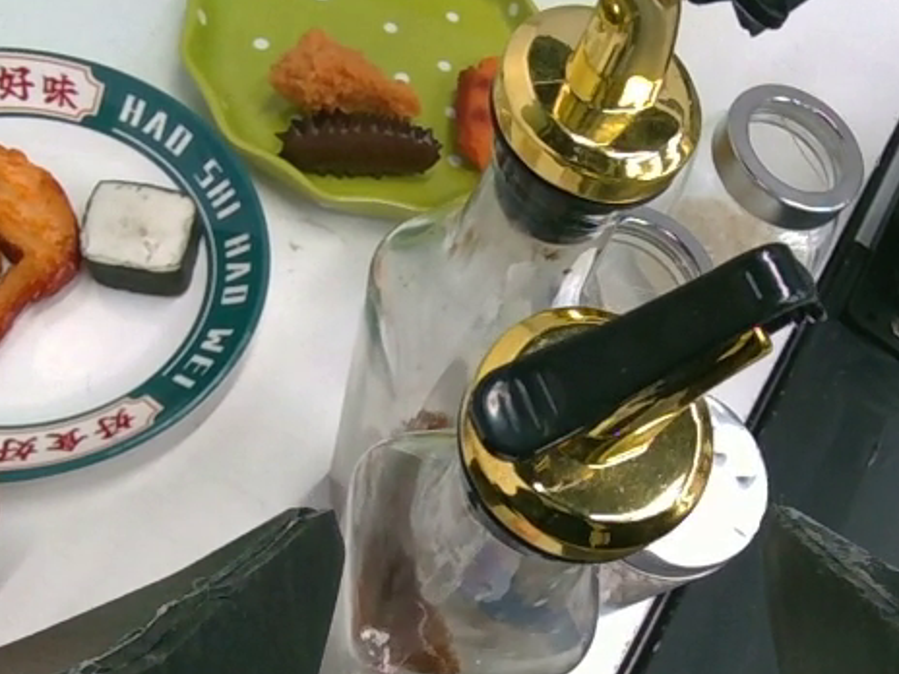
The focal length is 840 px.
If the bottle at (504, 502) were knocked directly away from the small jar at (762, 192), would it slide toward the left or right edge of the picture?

left

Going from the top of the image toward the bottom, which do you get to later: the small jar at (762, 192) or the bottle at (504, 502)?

the bottle

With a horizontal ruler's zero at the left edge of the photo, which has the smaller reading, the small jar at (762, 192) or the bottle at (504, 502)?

the bottle

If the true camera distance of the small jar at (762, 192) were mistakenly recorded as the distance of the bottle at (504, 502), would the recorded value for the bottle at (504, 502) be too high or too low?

too high

